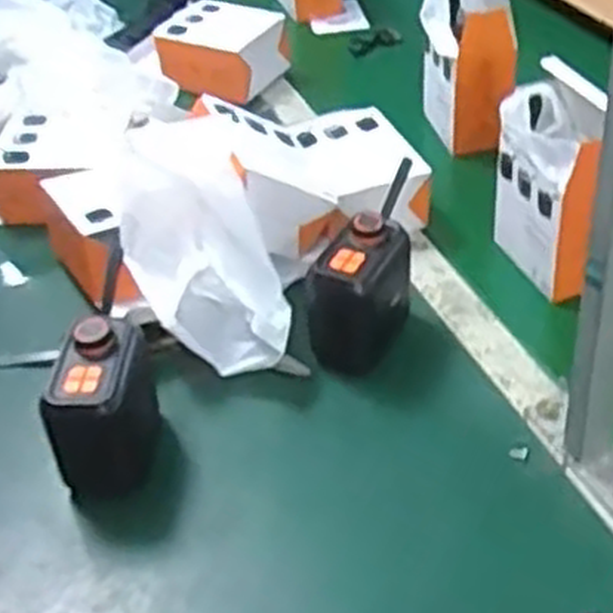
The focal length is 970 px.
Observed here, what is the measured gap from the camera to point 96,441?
684 mm

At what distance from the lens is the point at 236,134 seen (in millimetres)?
749

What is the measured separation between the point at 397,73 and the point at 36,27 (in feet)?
1.316

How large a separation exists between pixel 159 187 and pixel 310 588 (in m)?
0.309

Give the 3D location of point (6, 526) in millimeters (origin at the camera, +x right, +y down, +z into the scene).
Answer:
(-189, 139, 639)

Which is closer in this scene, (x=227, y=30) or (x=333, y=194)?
(x=333, y=194)

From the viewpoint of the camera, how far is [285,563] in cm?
61.0

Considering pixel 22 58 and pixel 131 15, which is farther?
pixel 131 15

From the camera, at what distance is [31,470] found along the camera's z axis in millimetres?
675

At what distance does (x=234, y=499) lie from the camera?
648 millimetres

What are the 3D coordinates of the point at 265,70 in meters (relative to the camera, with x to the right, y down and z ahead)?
(-0.043, -0.253, 1.044)

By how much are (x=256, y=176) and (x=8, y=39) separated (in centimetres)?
46.4

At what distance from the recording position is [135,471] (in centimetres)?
67.3

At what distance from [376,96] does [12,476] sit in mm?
630

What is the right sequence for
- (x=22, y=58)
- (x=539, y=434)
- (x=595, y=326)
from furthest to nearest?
(x=22, y=58) → (x=539, y=434) → (x=595, y=326)

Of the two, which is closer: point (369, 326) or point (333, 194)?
point (369, 326)

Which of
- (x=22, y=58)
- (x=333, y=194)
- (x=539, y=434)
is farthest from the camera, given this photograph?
(x=22, y=58)

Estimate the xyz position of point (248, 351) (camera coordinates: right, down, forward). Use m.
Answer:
(-0.042, 0.033, 0.710)

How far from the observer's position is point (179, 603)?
59.6 cm

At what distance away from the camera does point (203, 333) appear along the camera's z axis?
712mm

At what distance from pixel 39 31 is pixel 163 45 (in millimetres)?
153

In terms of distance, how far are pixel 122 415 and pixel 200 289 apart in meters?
0.104

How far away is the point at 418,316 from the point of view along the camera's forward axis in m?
0.762
